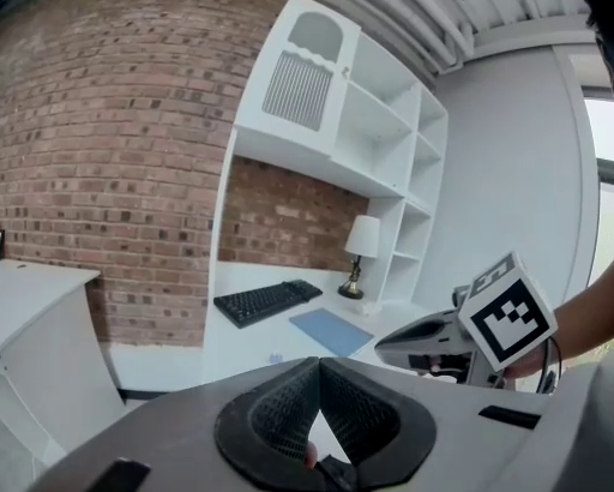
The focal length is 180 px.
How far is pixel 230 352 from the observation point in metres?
0.325

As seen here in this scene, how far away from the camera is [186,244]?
2.291 ft

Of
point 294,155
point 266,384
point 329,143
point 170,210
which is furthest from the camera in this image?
point 170,210

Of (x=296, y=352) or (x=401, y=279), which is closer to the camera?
(x=296, y=352)

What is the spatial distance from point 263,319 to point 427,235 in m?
0.921

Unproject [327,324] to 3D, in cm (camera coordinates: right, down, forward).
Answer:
(6.1, 23.0, 49.6)

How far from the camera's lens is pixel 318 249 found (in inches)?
37.81

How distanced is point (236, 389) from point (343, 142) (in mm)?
978

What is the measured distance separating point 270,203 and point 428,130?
1035 millimetres

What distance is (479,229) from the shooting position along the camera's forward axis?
0.829 meters

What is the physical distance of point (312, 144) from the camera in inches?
20.27

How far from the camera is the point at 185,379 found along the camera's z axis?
0.717 metres

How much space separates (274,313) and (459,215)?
122.6 centimetres

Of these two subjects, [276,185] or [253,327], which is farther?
[276,185]

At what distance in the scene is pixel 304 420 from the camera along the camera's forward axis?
0.073 metres

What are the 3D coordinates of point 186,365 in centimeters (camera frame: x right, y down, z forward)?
(-63.5, 59.4, 72.2)

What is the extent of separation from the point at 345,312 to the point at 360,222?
39.7cm

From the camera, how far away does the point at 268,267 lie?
0.786 meters

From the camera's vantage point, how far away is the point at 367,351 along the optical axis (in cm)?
40.5

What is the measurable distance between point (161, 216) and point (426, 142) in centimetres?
123.9

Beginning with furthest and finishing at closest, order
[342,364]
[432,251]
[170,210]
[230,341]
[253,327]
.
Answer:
[432,251]
[170,210]
[253,327]
[230,341]
[342,364]

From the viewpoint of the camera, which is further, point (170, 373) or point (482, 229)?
point (482, 229)

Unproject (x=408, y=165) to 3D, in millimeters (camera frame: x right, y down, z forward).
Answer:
(448, -377, 731)
